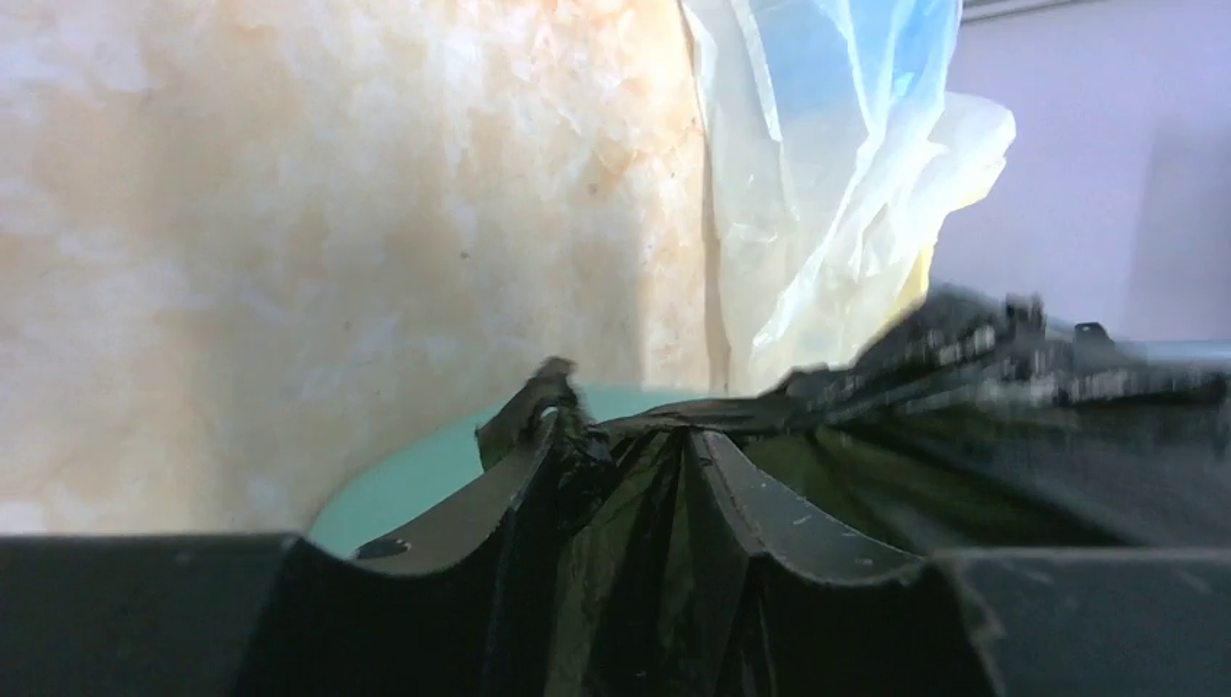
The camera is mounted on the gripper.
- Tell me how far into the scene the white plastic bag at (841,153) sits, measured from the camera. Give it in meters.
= 0.421
